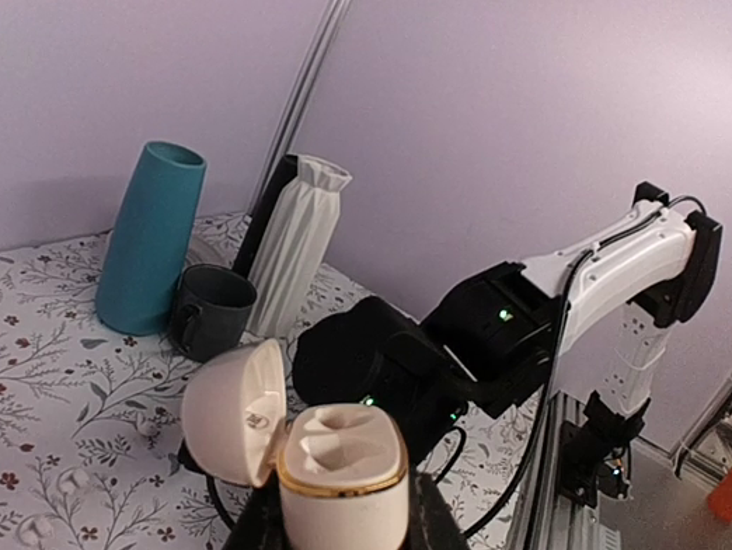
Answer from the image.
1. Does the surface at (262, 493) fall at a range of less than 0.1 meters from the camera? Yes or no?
Yes.
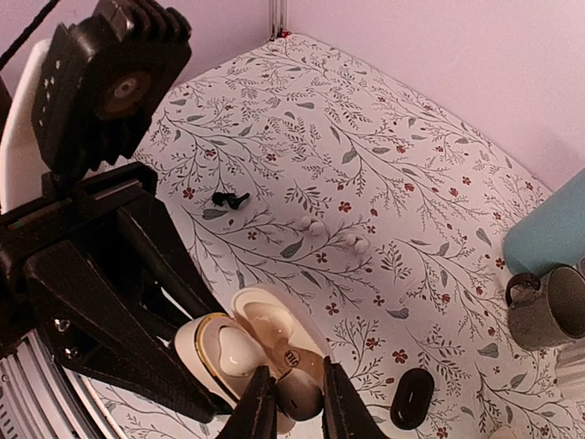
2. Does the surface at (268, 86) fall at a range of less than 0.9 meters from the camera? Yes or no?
Yes.
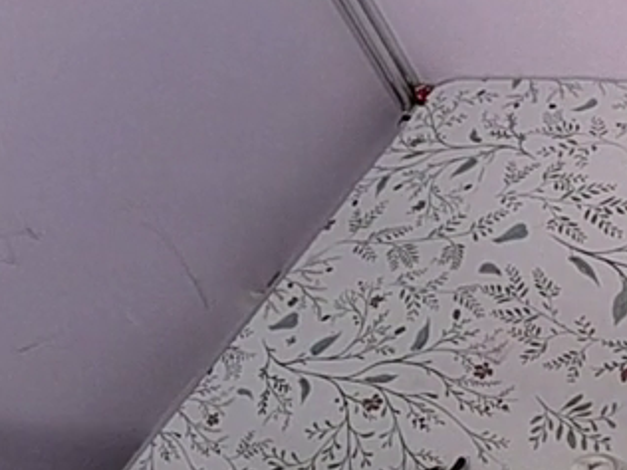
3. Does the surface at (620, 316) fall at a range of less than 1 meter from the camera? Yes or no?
Yes.
